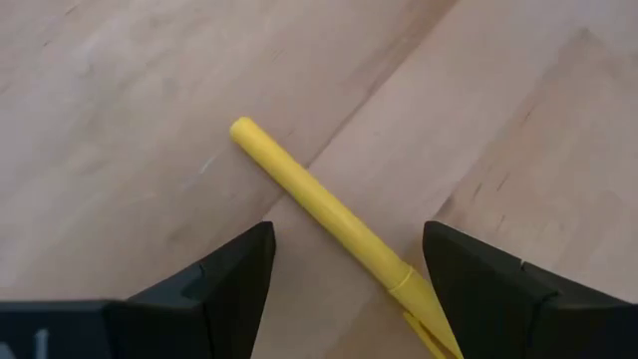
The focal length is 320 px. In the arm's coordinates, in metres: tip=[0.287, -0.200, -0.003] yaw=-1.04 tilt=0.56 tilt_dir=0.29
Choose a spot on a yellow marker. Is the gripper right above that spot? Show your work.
Yellow marker: pixel (324, 213)
Spot straight below the gripper: (351, 239)
Error right in the image ~ -0.009 m
Error up in the image ~ 0.008 m
Image right, in the arm's axes = (cos(yaw), sin(yaw)) = (cos(-1.04), sin(-1.04)) = (0.506, -0.862)
Image up, in the arm's axes = (-sin(yaw), cos(yaw)) = (0.862, 0.506)
Move = error right * image right + error up * image up = -0.009 * (0.506, -0.862) + 0.008 * (0.862, 0.506) = (0.002, 0.012) m
Target = tip + move = (0.287, -0.200) + (0.002, 0.012) = (0.289, -0.188) m
Distance to move = sqrt(0.002**2 + 0.012**2) = 0.012 m
Lined up (within 0.02 m)? 0.012 < 0.02, so yes
